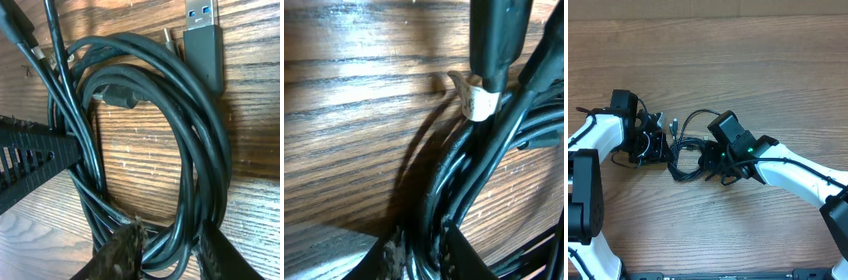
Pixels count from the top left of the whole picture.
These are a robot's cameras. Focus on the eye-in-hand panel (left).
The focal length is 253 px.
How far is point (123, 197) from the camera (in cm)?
15.9
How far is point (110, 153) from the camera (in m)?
0.155
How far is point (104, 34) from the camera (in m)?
0.132
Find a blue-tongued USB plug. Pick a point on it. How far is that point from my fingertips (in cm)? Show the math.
Where the fingertips would meet: pixel (173, 231), depth ≈ 9.5 cm
Blue-tongued USB plug: pixel (200, 35), depth ≈ 10.1 cm
Forward = object depth - fingertip depth = 10.1 - 9.5 = 0.6 cm
Right of the fingertips ≈ 1.1 cm
Down from the fingertips ≈ -7.6 cm
Straight-line distance = √(forward² + right² + down²) = √(0.6² + 1.1² + (-7.6)²) = 7.7 cm
